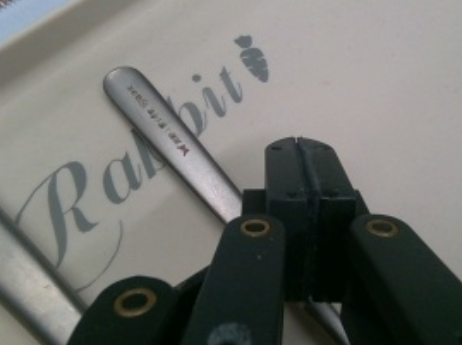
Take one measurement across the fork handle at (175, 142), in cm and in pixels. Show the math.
Actual size ≈ 1.1 cm
Endpoints: (162, 155), (188, 131)
Apparent size = √((188 − 162)² + (155 − 131)²) = 35 px
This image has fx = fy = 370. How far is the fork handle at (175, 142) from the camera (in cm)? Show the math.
Distance = focal length × actual size / apparent size = 370 × 1.1 / 35 = 11.6 cm
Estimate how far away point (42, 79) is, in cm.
11.7
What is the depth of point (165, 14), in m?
0.132
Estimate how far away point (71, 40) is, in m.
0.120
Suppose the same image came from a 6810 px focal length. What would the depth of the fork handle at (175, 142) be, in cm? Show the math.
Distance = focal length × actual size / apparent size = 6810 × 1.1 / 35 = 214.0 cm
